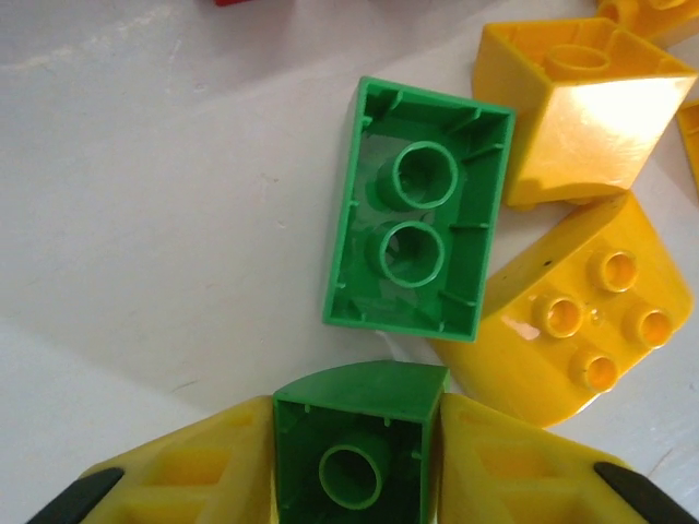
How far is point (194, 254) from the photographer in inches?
3.94

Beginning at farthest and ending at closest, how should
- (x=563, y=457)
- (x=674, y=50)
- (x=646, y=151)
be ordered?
(x=674, y=50) > (x=646, y=151) > (x=563, y=457)

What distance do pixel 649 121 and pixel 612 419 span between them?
8.1cm

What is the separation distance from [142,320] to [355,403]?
55 millimetres

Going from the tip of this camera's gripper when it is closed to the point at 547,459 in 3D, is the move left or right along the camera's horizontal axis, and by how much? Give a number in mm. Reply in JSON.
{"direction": "right", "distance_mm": 29}

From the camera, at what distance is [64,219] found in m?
0.095

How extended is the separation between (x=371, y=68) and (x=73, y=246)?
0.080m

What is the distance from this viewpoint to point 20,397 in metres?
0.097

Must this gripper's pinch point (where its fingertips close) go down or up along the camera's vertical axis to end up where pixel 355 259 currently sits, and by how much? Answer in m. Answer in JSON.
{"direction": "up", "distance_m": 0.035}

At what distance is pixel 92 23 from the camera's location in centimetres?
9.3

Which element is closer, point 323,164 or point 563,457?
point 563,457

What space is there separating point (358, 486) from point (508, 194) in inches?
2.66

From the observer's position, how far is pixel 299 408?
8.1cm

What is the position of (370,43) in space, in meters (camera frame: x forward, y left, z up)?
(0.102, -0.005, 0.052)

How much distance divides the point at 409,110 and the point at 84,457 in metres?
0.109

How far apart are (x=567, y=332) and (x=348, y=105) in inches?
2.81

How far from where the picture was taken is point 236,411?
0.084 metres

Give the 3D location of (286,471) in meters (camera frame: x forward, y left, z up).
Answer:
(0.081, 0.012, -0.040)

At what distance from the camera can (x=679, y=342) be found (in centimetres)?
12.1

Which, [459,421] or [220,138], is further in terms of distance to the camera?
[220,138]

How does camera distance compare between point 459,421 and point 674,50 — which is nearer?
point 459,421

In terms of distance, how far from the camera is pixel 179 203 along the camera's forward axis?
99 mm

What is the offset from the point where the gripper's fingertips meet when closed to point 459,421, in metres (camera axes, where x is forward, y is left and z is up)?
(-0.015, -0.018, 0.006)

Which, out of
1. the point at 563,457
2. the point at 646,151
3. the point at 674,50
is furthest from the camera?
the point at 674,50

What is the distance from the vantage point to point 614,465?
62 millimetres

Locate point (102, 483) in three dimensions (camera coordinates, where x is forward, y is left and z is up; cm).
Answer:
(6.0, 3.5, -3.2)

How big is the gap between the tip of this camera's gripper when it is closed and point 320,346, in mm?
21
